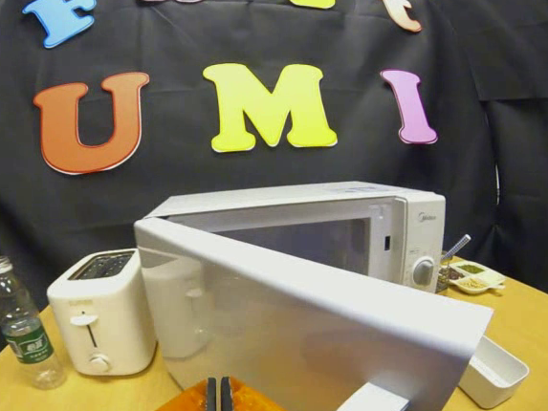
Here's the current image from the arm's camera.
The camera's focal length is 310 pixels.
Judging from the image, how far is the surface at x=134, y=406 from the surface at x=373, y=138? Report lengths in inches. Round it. 36in
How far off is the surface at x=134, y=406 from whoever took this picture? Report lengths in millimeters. 262mm
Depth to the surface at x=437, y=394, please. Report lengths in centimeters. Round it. 8cm
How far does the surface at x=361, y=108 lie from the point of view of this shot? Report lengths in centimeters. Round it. 87cm
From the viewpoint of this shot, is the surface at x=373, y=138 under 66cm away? no
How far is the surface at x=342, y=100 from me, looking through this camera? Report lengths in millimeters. 855mm
